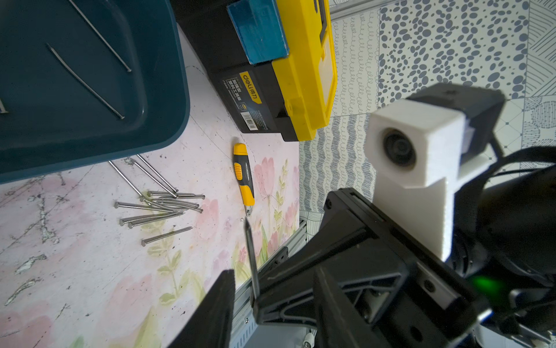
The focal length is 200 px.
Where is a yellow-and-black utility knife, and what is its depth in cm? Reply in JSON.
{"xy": [242, 168], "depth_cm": 38.8}
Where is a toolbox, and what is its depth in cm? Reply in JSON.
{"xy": [273, 77], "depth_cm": 27.1}
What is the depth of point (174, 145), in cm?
27.9
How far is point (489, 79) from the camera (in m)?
0.535
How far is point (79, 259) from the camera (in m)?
0.191
